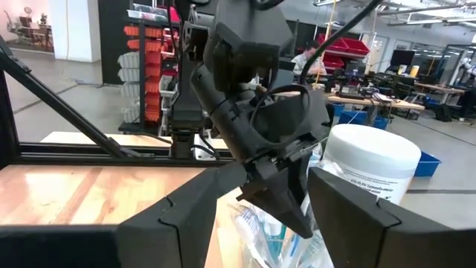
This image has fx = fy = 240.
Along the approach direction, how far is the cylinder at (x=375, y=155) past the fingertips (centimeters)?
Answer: Something like 14.3 cm.
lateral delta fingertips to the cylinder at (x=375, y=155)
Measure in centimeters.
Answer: Maybe 13.9 cm right.
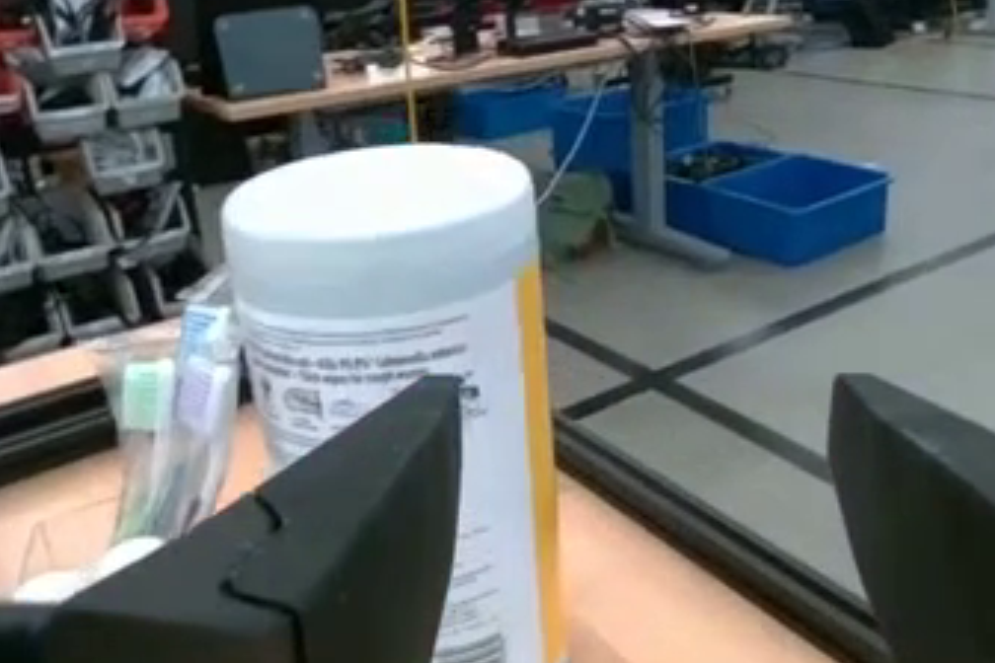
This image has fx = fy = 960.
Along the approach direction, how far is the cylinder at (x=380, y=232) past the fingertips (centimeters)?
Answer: Something like 17.1 cm.
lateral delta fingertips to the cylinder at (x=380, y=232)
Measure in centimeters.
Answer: Maybe 6.2 cm left.
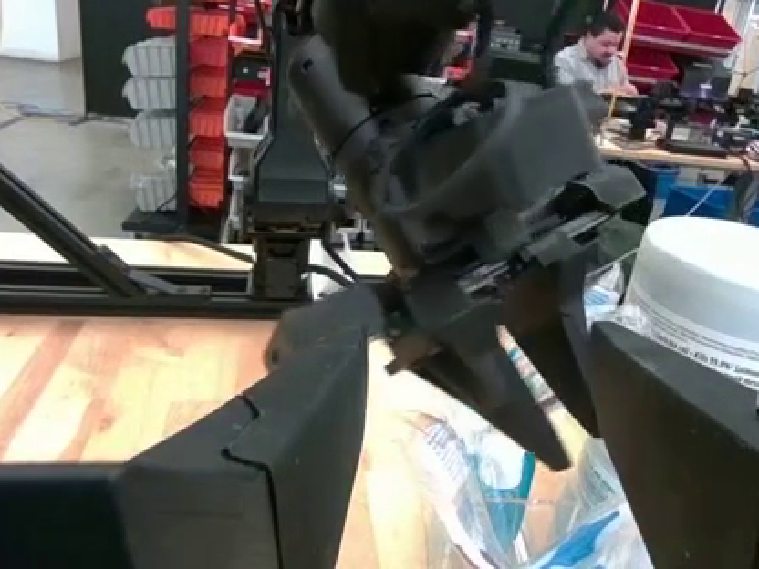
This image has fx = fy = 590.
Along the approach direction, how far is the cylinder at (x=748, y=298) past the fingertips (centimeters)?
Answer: Something like 14.3 cm.
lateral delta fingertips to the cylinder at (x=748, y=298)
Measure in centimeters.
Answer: Maybe 13.7 cm right.
